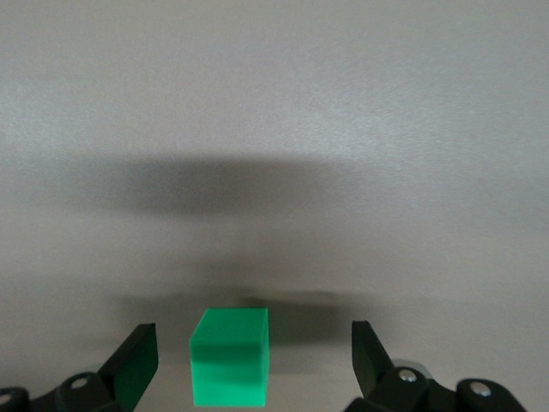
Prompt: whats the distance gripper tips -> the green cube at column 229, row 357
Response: I estimate 2.0 centimeters.

